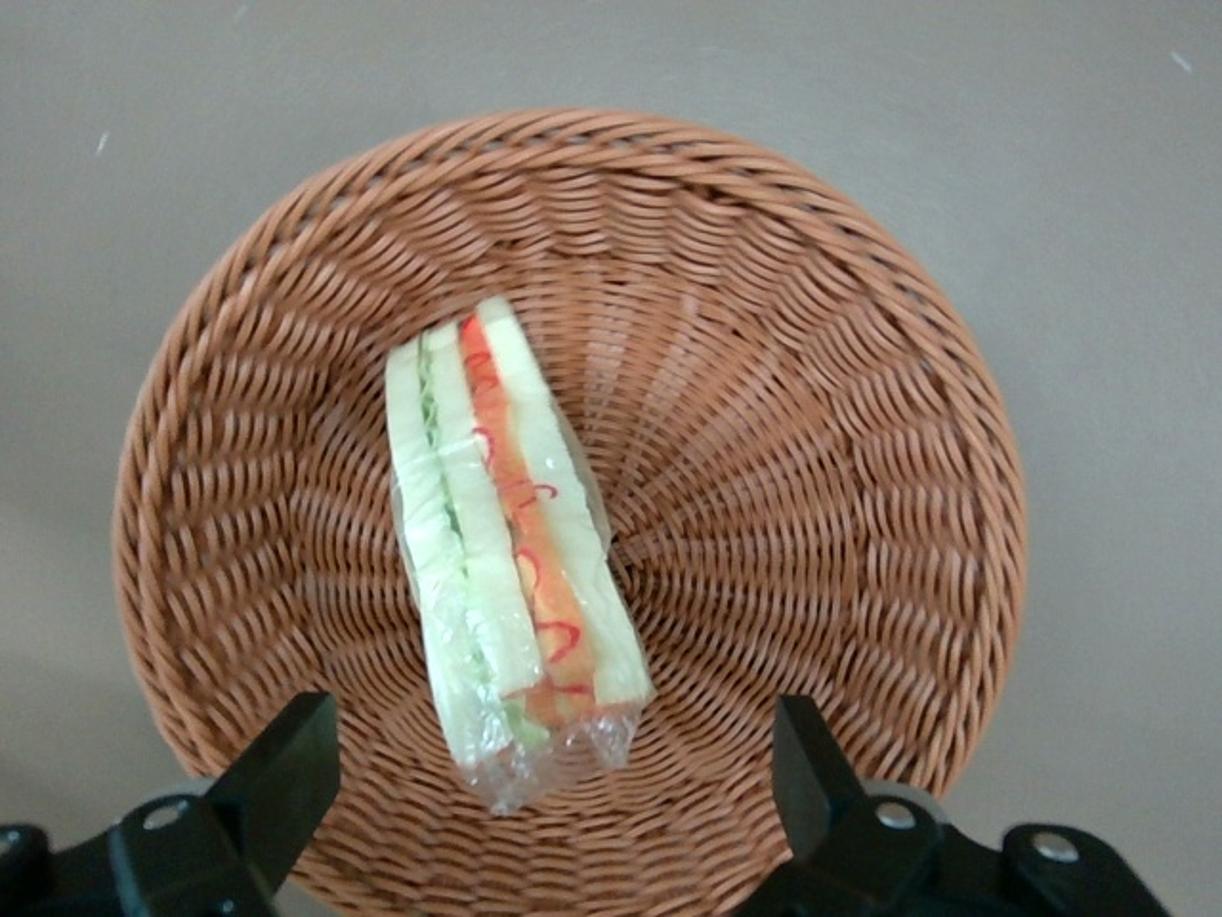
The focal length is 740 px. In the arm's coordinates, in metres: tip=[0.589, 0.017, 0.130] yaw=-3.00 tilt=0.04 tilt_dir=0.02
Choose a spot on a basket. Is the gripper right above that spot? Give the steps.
Basket: pixel (783, 405)
Going straight down, the gripper lands at: (564, 690)
Gap right in the image: about 0.070 m
Gap up in the image: about 0.057 m
Image right, in the arm's axes = (cos(yaw), sin(yaw)) = (cos(-3.00), sin(-3.00)) = (-0.990, -0.141)
Image up, in the arm's axes = (-sin(yaw), cos(yaw)) = (0.141, -0.990)
Move = gap right * image right + gap up * image up = 0.070 * (-0.990, -0.141) + 0.057 * (0.141, -0.990) = (-0.061, -0.066) m
New position = tip + move = (0.589, 0.017) + (-0.061, -0.066) = (0.528, -0.049) m
Length of the move = sqrt((-0.061)^2 + (-0.066)^2) = 0.090 m
Lined up (within 0.02 m)? 0.090 >= 0.02, so no
